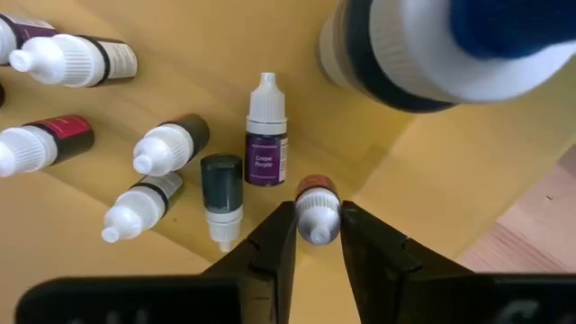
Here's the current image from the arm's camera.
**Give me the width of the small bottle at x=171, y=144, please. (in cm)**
Roughly 1.8 centimeters.

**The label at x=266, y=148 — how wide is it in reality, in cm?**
Roughly 1.8 centimeters.

